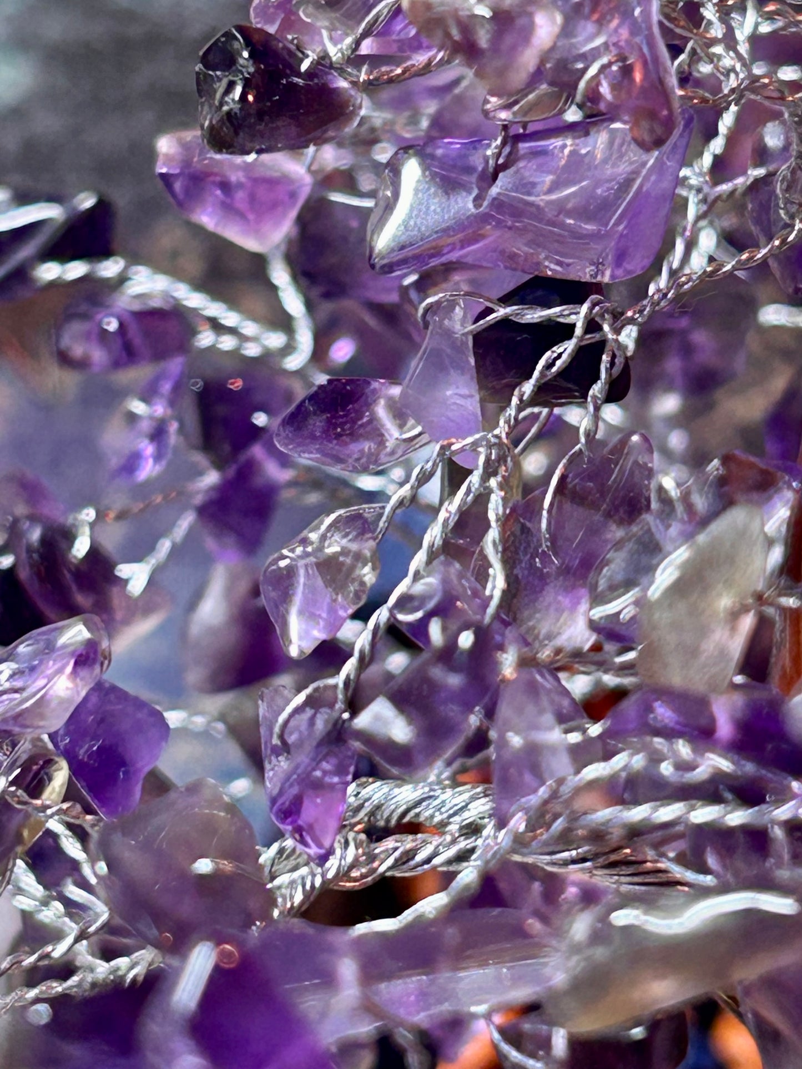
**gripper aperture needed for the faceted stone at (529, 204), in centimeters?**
0.7 centimeters wide.

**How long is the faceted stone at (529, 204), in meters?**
Approximately 0.015 meters.

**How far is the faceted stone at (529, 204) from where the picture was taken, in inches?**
About 3.3 inches.

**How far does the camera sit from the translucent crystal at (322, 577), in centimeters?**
8.7 centimeters from the camera.

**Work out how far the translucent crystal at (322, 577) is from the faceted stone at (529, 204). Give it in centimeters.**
roughly 2.1 centimeters

